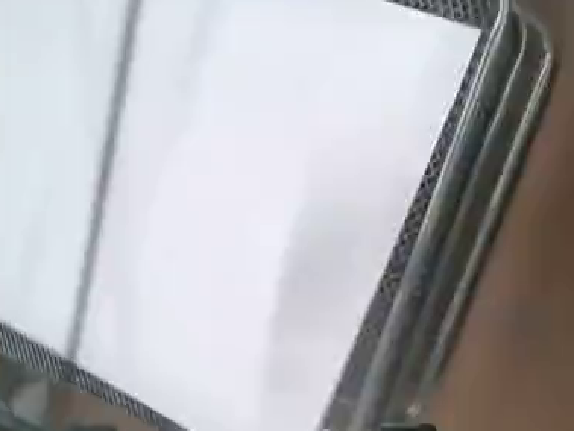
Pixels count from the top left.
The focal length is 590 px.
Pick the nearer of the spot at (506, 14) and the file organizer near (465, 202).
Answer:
the spot at (506, 14)
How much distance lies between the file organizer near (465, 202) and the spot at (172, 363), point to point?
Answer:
approx. 6.3 inches
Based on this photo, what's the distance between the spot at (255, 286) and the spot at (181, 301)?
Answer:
approx. 1.6 inches
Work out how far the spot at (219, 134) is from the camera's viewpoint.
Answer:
approx. 10.2 inches
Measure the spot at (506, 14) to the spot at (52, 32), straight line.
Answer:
approx. 8.0 inches
